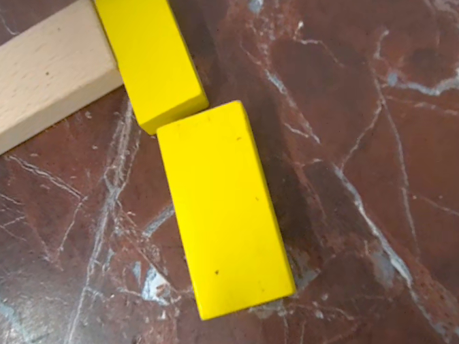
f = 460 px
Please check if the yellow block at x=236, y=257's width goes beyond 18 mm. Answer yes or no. Yes
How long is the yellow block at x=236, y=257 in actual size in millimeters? Approximately 59 mm
